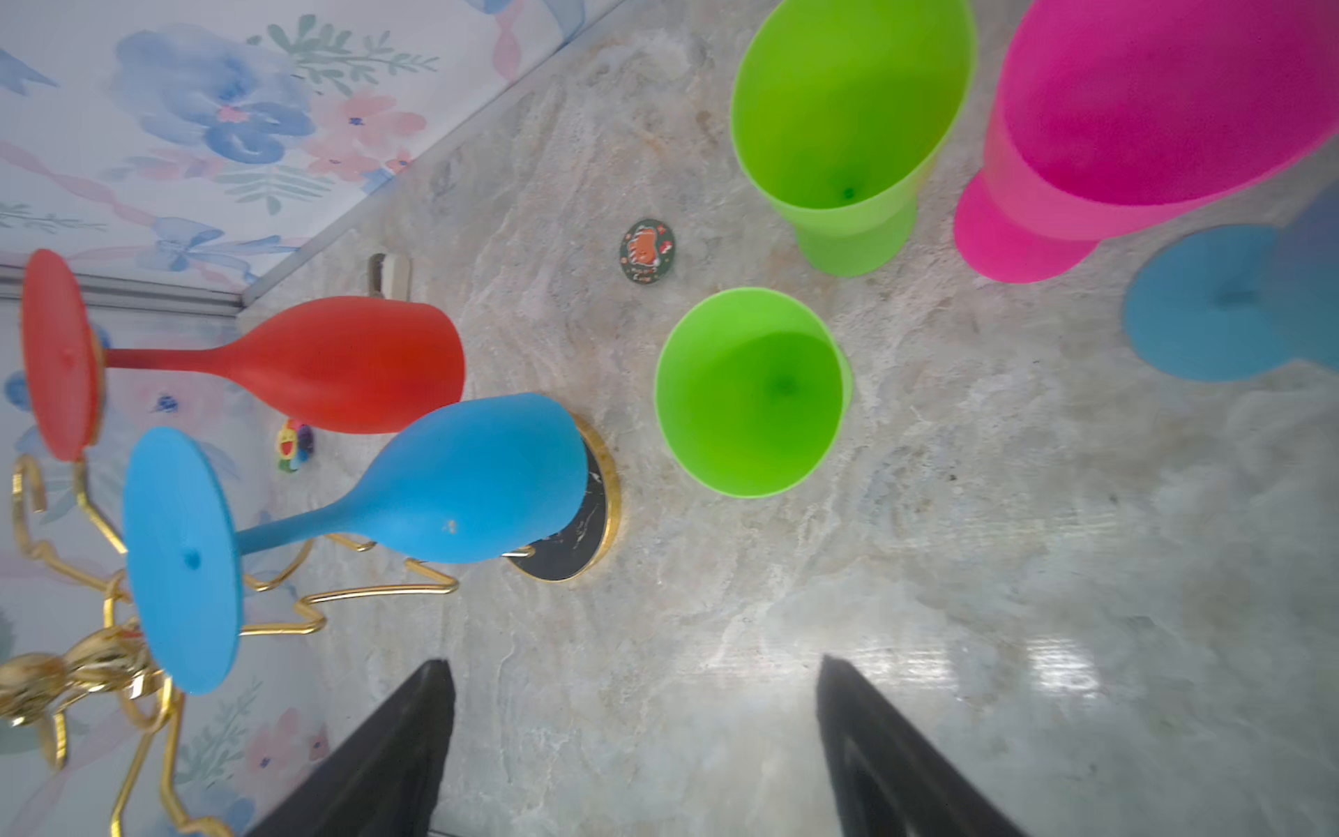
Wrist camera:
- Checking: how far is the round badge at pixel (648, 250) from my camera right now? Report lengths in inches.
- About 15.2 inches
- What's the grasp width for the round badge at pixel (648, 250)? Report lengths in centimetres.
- About 4.8 centimetres
